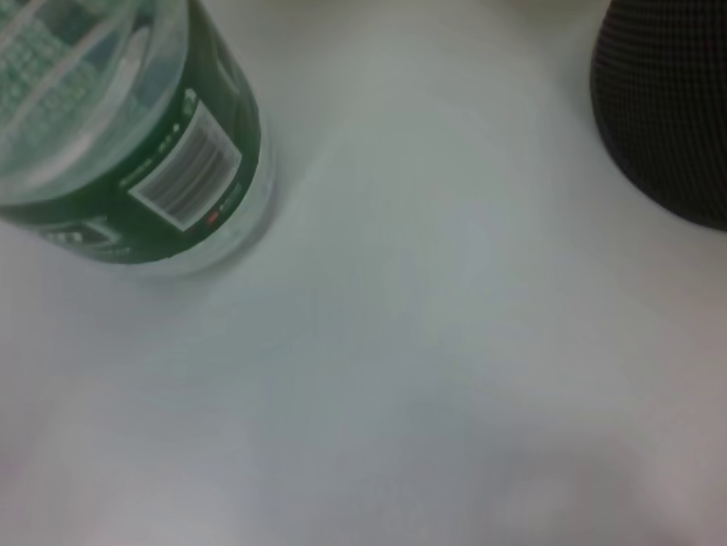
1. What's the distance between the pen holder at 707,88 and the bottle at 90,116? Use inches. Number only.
4.3
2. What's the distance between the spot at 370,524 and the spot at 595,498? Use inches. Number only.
2.1
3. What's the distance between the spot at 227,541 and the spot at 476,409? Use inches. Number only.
2.7
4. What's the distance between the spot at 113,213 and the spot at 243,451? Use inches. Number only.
3.1
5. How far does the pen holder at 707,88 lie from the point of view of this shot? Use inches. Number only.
6.1
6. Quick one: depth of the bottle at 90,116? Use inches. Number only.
5.0
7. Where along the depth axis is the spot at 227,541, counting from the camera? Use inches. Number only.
8.0
